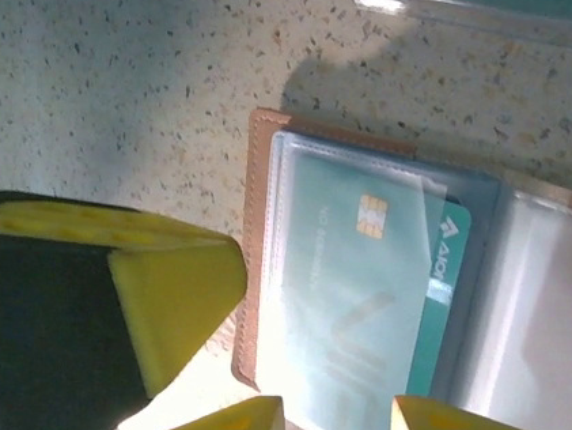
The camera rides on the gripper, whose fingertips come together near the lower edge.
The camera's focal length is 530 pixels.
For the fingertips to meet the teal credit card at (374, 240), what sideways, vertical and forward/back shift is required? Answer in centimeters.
right 1.0 cm, up 0.5 cm and forward 5.9 cm
